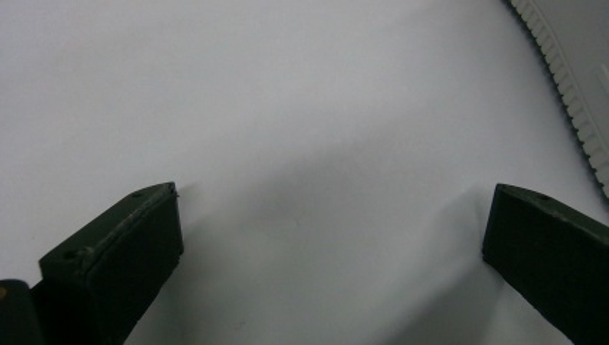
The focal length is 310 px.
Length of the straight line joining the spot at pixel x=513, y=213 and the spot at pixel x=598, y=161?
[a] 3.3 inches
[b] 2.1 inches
a
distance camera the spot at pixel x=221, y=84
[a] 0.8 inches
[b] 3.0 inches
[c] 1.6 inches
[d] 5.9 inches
d
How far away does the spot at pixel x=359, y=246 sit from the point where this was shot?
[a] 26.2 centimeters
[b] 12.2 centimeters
b
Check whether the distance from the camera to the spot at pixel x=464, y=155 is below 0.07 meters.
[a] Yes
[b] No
b
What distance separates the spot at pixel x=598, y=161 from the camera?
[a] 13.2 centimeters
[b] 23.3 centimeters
a
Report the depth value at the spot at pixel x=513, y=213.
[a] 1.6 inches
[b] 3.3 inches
b
